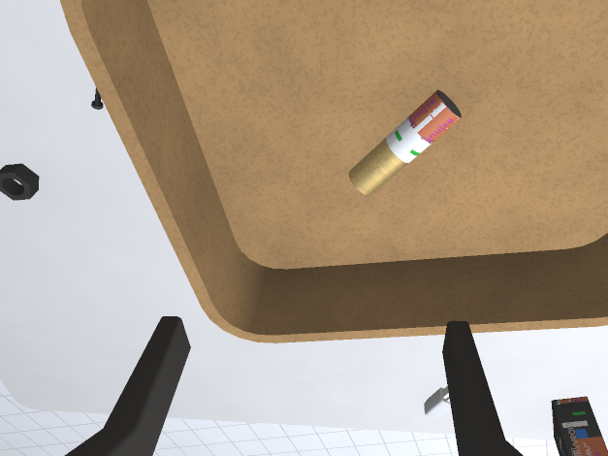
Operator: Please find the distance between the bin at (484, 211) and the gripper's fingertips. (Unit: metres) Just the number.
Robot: 0.211
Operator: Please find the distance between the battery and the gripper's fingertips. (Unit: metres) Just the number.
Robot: 0.160
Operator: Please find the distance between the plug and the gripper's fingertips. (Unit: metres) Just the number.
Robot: 0.339
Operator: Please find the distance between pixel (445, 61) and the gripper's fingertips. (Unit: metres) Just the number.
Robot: 0.177
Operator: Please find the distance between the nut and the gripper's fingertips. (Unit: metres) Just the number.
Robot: 0.276
